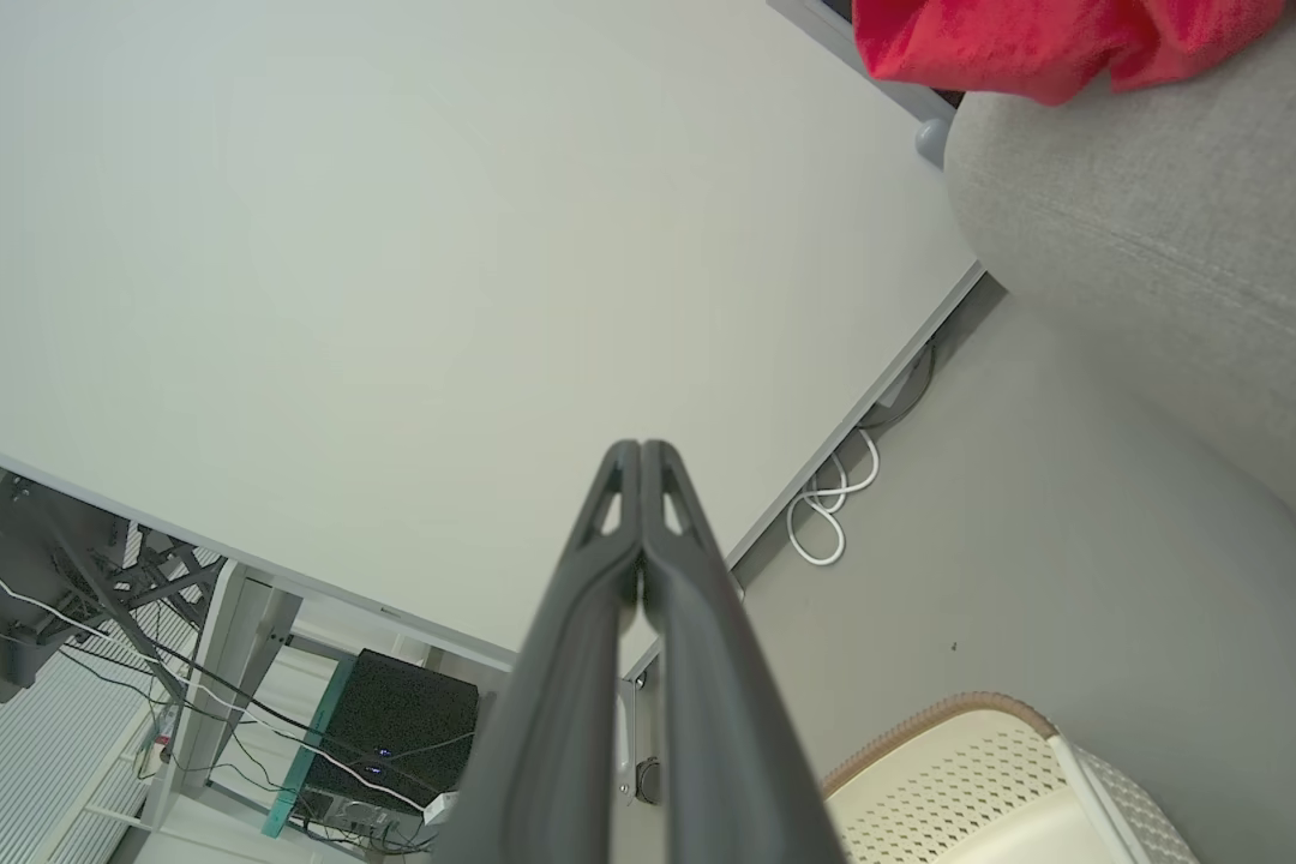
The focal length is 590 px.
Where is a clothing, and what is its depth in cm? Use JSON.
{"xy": [1035, 42], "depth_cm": 22.9}
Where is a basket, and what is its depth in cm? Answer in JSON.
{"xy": [963, 767], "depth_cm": 44.8}
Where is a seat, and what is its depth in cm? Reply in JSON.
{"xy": [1213, 240], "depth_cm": 20.1}
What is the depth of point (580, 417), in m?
0.793
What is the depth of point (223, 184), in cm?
62.5
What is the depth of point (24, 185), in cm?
60.9
